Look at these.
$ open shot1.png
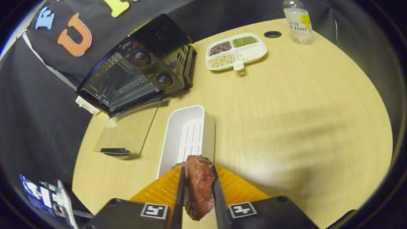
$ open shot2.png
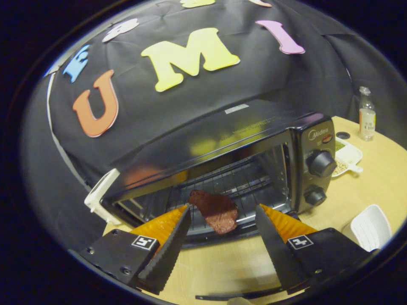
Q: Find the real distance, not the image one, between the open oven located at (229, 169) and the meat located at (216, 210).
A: 16.4 cm.
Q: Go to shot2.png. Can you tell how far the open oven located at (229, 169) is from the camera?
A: 34.6 cm.
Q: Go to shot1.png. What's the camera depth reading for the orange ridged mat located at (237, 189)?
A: 9.2 cm.
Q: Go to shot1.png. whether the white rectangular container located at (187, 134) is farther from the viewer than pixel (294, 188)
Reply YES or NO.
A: YES.
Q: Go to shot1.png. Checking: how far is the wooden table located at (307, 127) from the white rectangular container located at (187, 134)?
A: 20.7 cm.
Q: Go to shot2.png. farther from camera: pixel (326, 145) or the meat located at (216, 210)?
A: The meat located at (216, 210).
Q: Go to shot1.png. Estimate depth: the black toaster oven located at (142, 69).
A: 25.9 cm.
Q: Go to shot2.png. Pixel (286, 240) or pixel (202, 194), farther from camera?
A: Pixel (202, 194).
